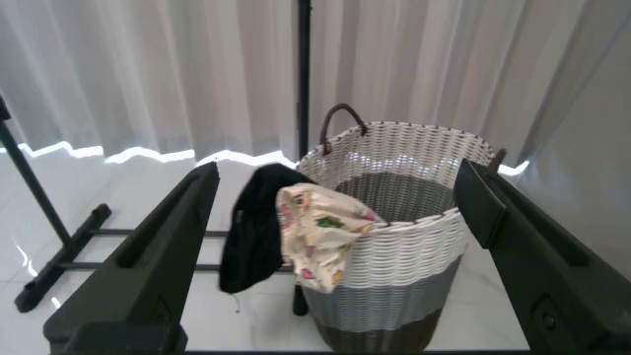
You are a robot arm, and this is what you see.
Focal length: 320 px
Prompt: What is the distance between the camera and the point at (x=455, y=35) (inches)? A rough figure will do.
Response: Looks like 44 inches.

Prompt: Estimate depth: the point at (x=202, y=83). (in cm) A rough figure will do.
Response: Maybe 126 centimeters.

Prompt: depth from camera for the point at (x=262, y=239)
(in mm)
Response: The point at (x=262, y=239) sits about 483 millimeters away.

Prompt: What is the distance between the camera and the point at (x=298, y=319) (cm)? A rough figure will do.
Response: About 83 centimeters from the camera.

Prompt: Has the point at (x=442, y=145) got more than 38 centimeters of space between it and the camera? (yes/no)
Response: Yes.

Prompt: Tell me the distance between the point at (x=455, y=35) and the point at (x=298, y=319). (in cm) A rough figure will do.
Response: Best guess: 107 centimeters.

